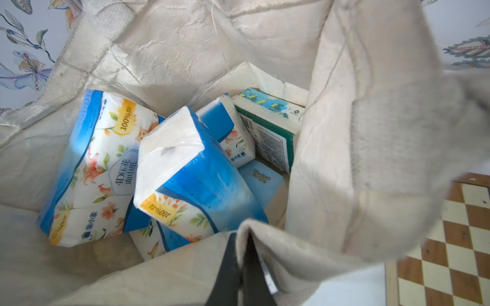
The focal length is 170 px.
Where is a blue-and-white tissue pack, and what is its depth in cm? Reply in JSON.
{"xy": [220, 117], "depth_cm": 21.2}
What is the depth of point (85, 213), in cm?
16.4
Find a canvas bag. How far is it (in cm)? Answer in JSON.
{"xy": [171, 53], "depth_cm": 19.1}
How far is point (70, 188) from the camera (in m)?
0.157
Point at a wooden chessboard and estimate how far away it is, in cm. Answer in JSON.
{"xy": [441, 275], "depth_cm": 20.5}
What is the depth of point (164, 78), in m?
0.216
